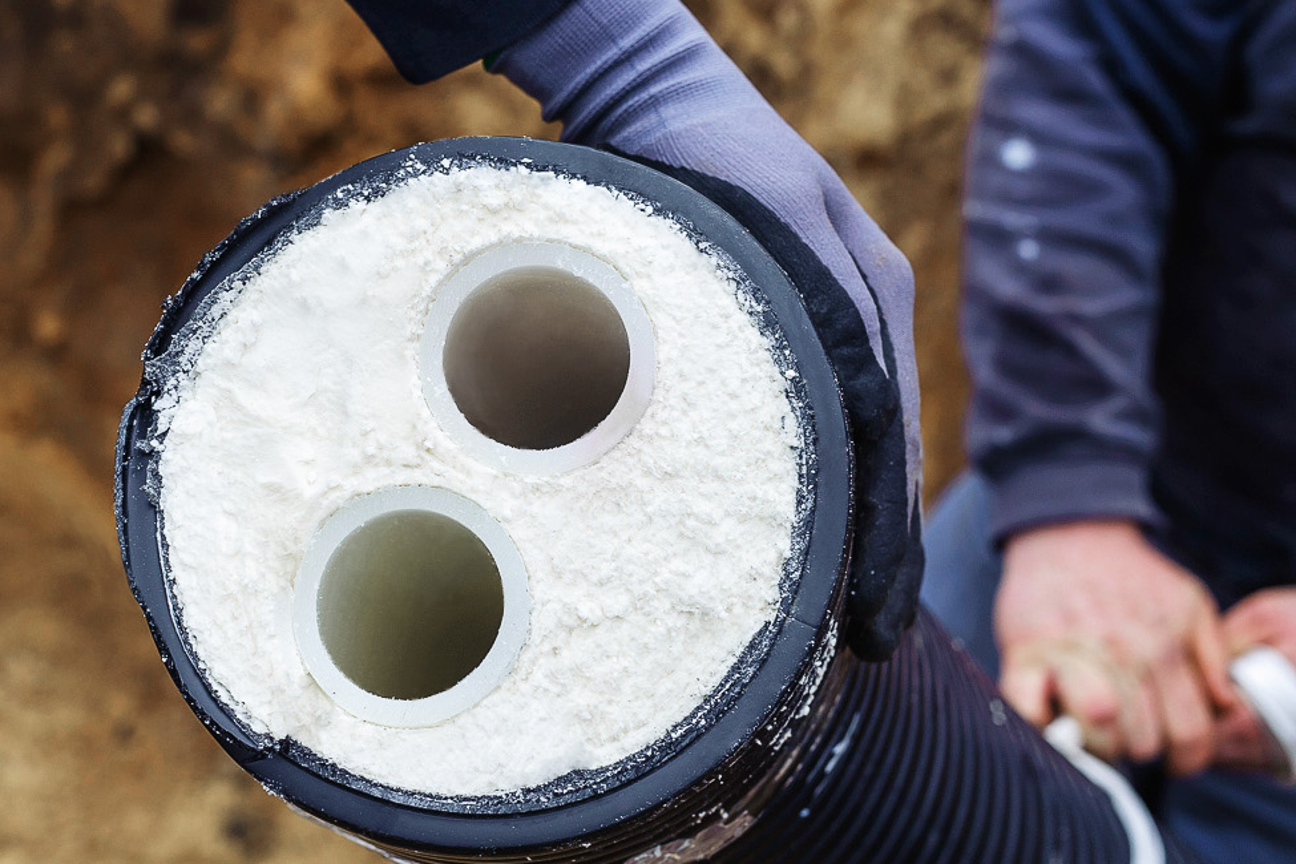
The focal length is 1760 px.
What's the range from the camera to the inner plastic pipe seen at 411,605? Tell me briefly. Answer: Depth: 45.0 cm.
Estimate depth: the pipe rim seen at 529,807. Tell me briefly. Answer: 39.7 cm or so.
In this picture, how far from the camera is the white plastic pipe seen at 537,358? Tell me briefly. Answer: Estimated at 45.2 cm.
Depth to the gloved hand seen at 782,204, please. Tell me briefly. Answer: Roughly 45.8 cm.
What is the depth value of the spot at pixel 1188,713? Tell me briefly. Answer: Maybe 66.6 cm.
Say the depth of the spot at pixel 697,496. Tell me briefly. Answer: The depth is 40.8 cm.
What is the true 3D distance from the pipe rim seen at 529,807 to the gloved hand seen at 782,204? Tell me briefly. Answer: approx 17.1 cm
